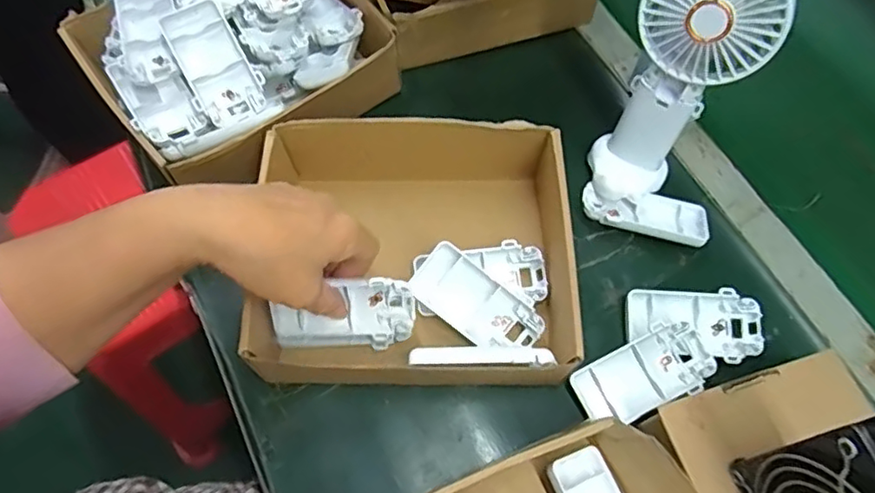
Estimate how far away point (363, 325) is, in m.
0.401
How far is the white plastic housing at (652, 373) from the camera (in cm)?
41.5
